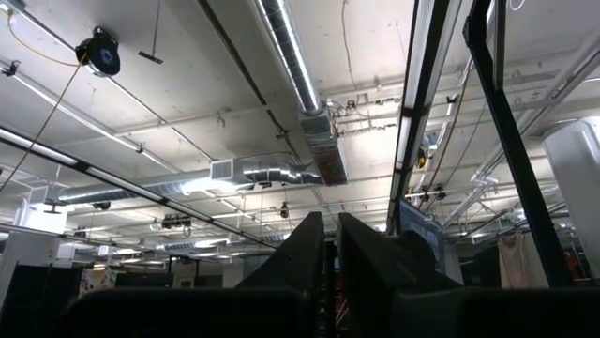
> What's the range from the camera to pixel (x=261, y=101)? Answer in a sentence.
The range from the camera to pixel (x=261, y=101) is 259.5 cm.
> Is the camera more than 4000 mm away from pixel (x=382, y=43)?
no
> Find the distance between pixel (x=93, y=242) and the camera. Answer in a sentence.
Pixel (x=93, y=242) sits 478.8 cm from the camera.
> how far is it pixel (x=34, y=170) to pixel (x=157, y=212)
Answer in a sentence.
The distance separating pixel (x=34, y=170) and pixel (x=157, y=212) is roughly 156.7 cm.
